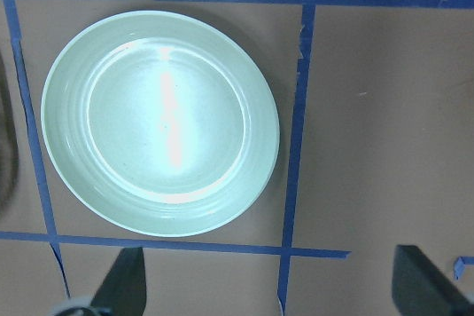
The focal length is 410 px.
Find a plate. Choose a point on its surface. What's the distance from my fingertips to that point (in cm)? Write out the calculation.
Where the fingertips would meet: at (267, 255), depth ≈ 15.9 cm
Plate: at (159, 115), depth ≈ 35.5 cm
Ahead = object depth - fingertip depth = 35.5 - 15.9 = 19.6 cm
Right of the fingertips ≈ -7.9 cm
Down from the fingertips ≈ -7.2 cm
Straight-line distance = sqrt(ahead^2 + right^2 + down^2) = sqrt(19.6^2 + (-7.9)^2 + (-7.2)^2) = 22.3 cm
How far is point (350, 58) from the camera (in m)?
0.330
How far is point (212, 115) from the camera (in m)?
0.351
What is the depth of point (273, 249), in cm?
41.2
